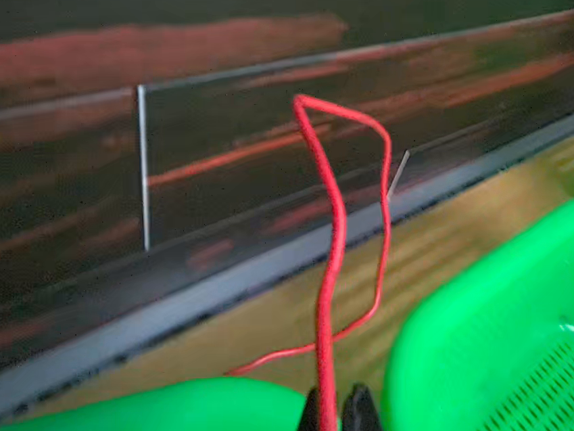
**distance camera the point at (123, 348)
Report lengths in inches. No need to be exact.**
12 in.

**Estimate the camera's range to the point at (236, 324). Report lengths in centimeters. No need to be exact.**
31 cm.

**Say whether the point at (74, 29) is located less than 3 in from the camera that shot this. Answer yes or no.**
No.

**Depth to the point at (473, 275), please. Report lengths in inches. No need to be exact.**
9 in.

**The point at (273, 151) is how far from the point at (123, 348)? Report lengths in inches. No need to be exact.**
6 in.

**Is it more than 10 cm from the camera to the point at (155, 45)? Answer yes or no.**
Yes.

